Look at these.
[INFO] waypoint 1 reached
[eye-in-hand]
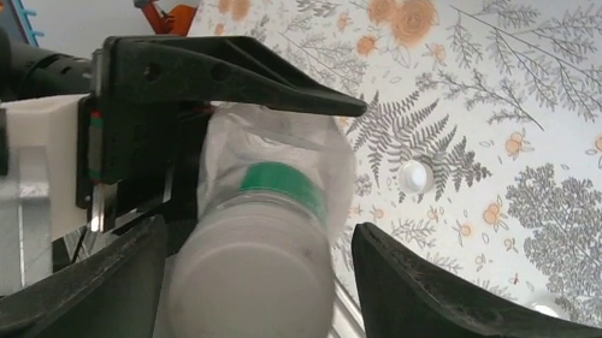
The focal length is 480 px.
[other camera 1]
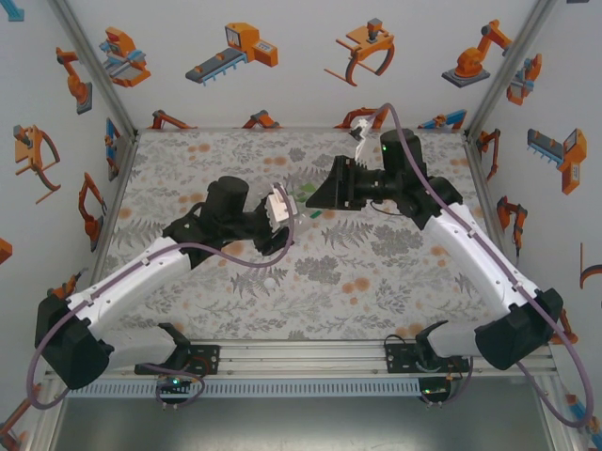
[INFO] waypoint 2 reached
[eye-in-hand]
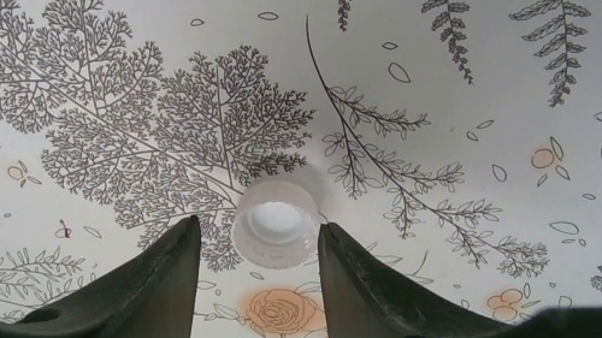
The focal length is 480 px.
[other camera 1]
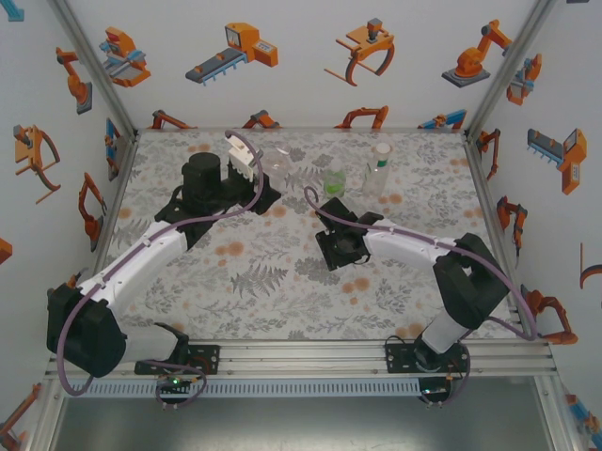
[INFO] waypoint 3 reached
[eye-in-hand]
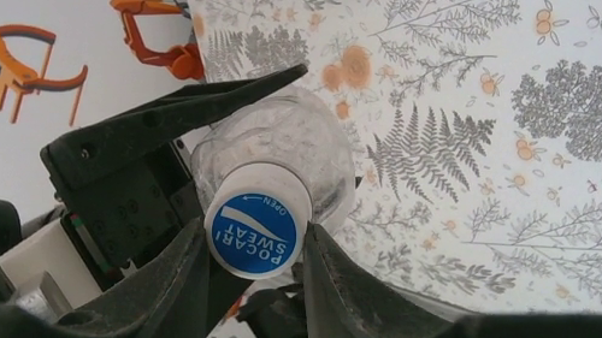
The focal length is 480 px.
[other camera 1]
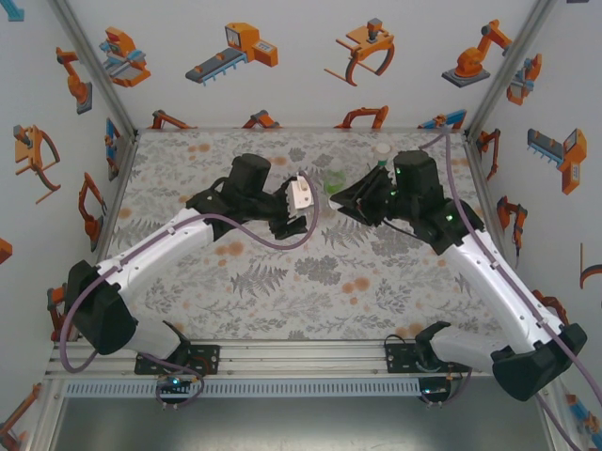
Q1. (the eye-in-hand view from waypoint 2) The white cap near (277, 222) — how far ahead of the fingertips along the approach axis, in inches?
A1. 0.6

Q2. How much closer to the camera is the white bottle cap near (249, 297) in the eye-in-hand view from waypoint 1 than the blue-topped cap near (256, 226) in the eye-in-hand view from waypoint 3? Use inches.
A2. 1.1

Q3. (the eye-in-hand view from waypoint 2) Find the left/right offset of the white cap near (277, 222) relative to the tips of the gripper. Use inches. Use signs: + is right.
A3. 0.3

